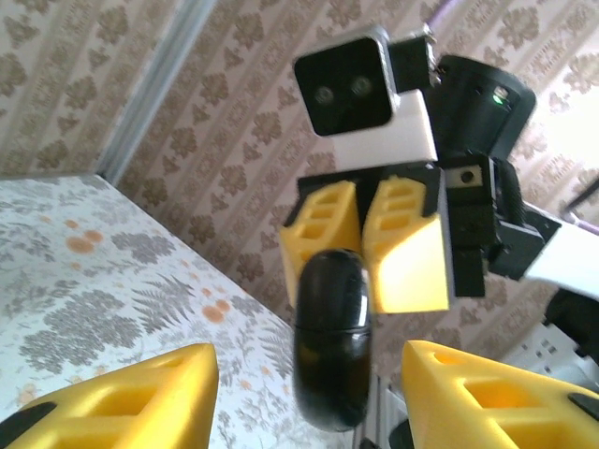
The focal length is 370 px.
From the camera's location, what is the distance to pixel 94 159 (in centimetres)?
80.3

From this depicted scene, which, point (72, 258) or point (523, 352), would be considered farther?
point (72, 258)

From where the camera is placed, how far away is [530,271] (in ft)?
0.987

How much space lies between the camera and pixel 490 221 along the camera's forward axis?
6.55 inches

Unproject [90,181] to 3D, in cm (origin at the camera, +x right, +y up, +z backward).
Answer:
(-43.5, 8.8, -74.1)

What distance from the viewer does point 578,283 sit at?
1.101 ft

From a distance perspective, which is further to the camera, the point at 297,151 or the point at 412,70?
the point at 297,151

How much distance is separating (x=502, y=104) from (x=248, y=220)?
24.72 inches

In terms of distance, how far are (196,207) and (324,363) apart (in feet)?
2.568

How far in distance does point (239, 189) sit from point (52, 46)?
1.301ft

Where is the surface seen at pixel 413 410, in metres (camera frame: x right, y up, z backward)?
(0.026, -0.043, -0.084)

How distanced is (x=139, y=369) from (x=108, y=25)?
2.359 ft

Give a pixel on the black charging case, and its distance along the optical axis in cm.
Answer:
[332, 327], 8.6 cm

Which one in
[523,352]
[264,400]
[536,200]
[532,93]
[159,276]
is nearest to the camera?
[532,93]

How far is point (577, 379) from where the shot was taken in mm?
399

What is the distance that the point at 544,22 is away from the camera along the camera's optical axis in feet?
2.062

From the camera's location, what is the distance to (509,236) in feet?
0.824

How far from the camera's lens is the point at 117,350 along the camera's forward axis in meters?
0.455
